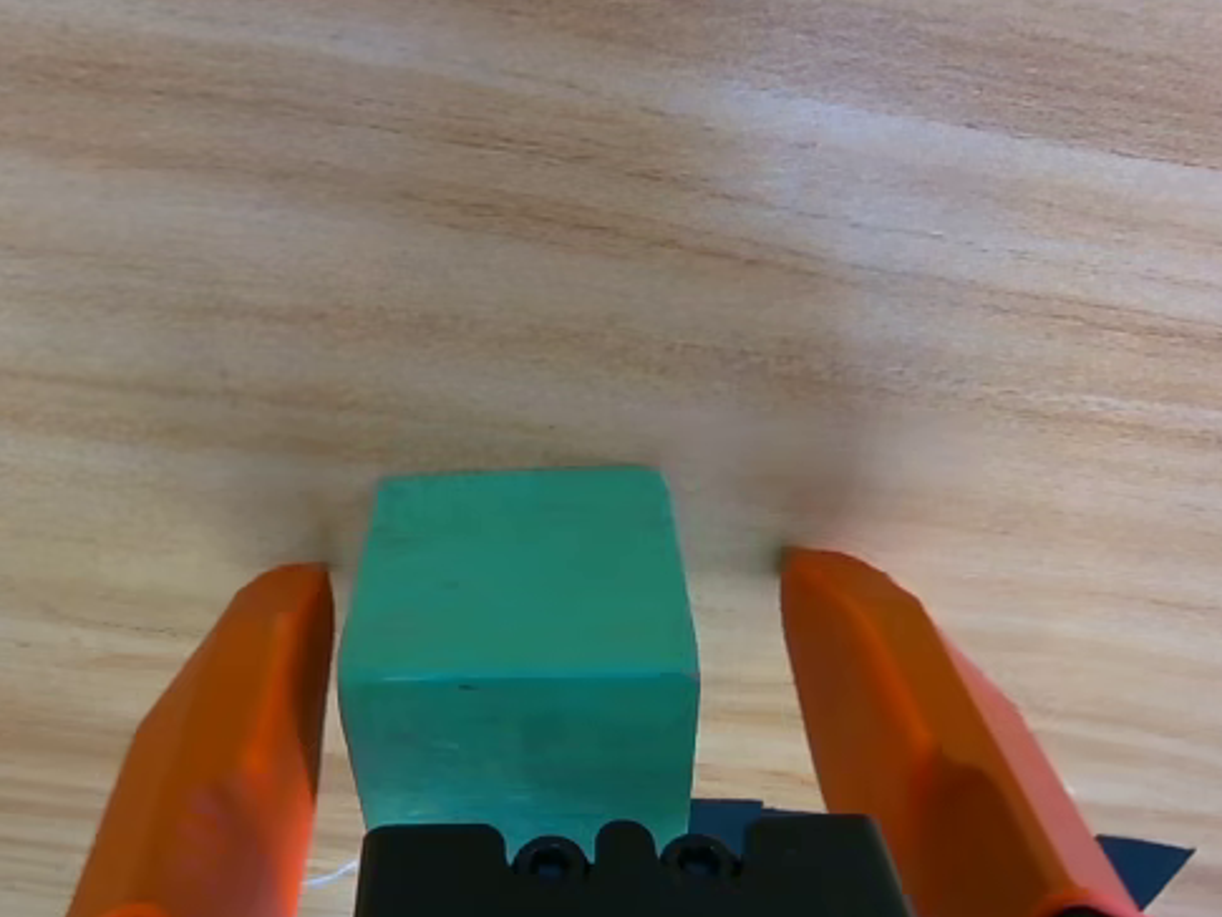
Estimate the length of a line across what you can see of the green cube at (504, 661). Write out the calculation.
Physical size: about 3.9 cm
Edge pixels: (341, 661), (696, 661)
Apparent size = 696 - 341 = 355 px
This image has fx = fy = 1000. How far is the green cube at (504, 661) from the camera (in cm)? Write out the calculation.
Depth = focal length * physical size / apparent size = 1000 * 3.9 / 355 = 11.0 cm
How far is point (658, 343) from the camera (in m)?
0.13
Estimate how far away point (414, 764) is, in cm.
11.4
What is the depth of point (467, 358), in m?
0.13
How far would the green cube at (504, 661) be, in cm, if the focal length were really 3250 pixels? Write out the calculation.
Depth = focal length * physical size / apparent size = 3250 * 3.9 / 355 = 35.7 cm
